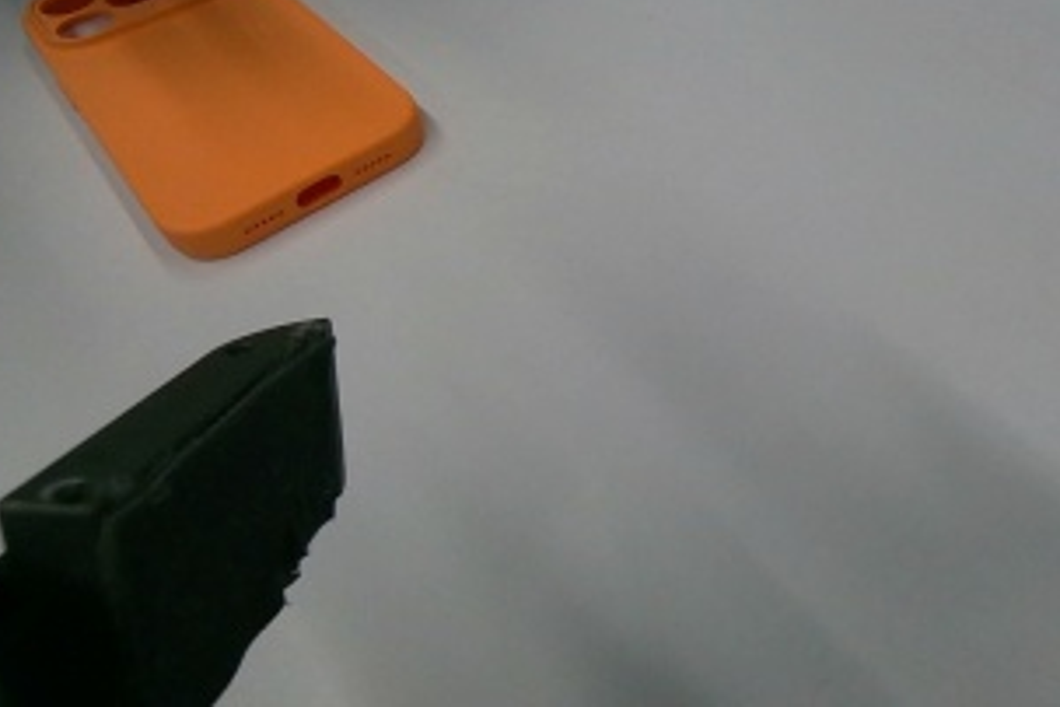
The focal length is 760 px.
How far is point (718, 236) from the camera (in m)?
0.194
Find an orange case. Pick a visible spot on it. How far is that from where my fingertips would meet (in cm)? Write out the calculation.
Where the fingertips would meet: pixel (693, 331), depth: about 11.2 cm
Orange case: pixel (250, 120), depth: about 21.7 cm
Forward = object depth - fingertip depth = 21.7 - 11.2 = 10.5 cm
Right of the fingertips: about -11.9 cm
Down from the fingertips: about -5.4 cm
Total distance = sqrt(forward^2 + right^2 + down^2) = sqrt(10.5^2 + (-11.9)^2 + (-5.4)^2) = 16.8 cm
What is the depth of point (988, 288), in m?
0.179
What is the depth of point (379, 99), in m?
0.221
